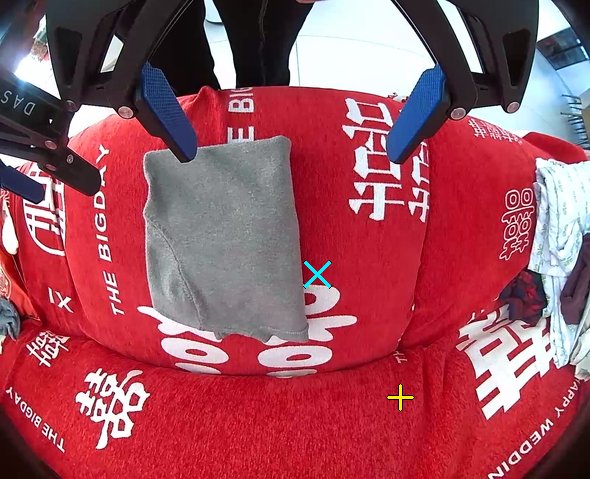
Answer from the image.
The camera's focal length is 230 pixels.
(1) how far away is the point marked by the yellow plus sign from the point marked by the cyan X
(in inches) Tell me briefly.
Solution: They're about 11.6 inches apart.
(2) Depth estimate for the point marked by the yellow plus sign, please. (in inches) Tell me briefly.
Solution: I'd estimate 12.0 inches.
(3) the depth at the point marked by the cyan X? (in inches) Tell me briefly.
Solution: The depth is 14.2 inches.
